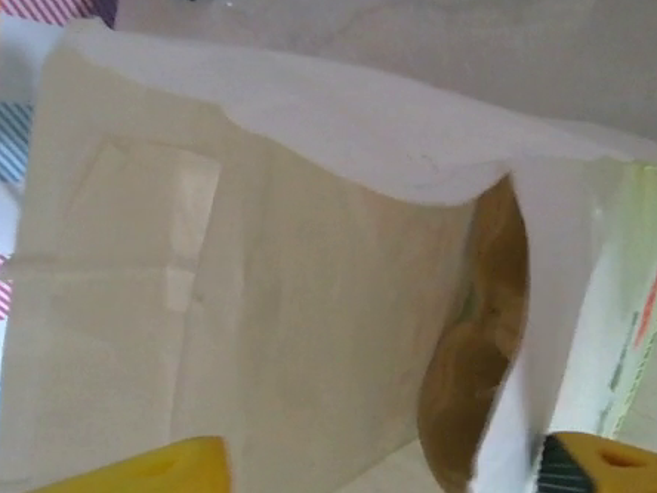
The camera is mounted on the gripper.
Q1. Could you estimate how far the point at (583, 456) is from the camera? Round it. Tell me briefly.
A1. 8 cm, roughly.

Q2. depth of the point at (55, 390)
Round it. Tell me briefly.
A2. The depth is 19 cm.

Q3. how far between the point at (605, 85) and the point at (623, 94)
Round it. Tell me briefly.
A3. Just about 1 cm.

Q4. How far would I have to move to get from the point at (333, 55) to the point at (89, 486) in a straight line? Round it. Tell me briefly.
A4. Roughly 38 cm in a straight line.

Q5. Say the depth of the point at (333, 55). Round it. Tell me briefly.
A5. Close to 42 cm.

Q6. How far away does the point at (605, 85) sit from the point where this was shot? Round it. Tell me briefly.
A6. 30 cm.

